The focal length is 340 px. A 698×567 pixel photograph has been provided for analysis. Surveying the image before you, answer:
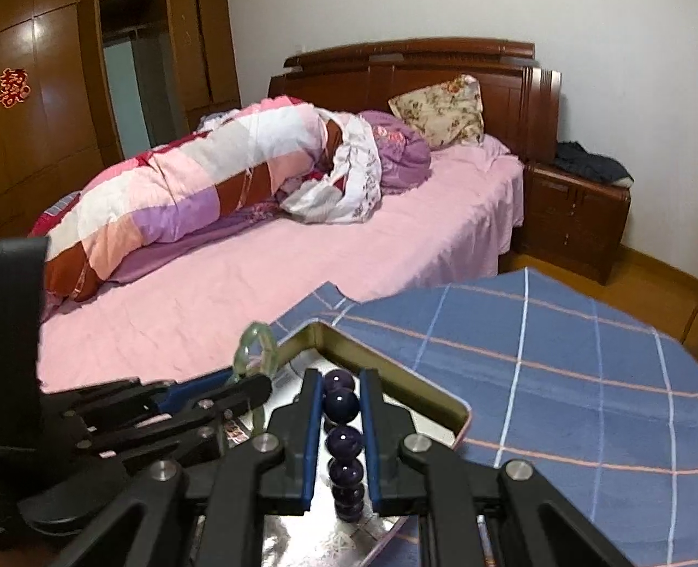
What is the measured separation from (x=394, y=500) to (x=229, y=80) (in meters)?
3.362

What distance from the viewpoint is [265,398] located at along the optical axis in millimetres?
173

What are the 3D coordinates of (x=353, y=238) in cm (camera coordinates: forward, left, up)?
(80.8, -1.2, 10.8)

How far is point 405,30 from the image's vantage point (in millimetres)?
1582

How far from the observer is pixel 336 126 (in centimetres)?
98.1

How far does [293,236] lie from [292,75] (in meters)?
1.920

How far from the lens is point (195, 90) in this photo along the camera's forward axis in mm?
2302

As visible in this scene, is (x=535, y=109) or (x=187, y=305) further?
(x=535, y=109)

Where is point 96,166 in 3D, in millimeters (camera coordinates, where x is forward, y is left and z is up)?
(1905, 1913, 917)

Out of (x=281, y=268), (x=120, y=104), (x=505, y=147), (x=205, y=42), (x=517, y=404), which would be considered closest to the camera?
(x=517, y=404)

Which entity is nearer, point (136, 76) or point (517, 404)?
point (517, 404)

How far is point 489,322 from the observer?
31.3cm

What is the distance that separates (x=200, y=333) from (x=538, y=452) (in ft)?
1.776

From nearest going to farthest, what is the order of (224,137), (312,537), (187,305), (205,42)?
1. (312,537)
2. (187,305)
3. (224,137)
4. (205,42)

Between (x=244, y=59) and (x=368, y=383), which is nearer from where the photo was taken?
(x=368, y=383)

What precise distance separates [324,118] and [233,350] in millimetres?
806

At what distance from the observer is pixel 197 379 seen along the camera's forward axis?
166 mm

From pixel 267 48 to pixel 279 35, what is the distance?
0.196 meters

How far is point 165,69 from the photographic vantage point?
2.083 metres

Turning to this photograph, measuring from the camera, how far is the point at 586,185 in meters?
1.147

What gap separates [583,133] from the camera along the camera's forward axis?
1.311m

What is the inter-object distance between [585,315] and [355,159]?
0.818 metres

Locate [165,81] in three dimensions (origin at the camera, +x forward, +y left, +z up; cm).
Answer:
(217.4, 155.4, 176.0)
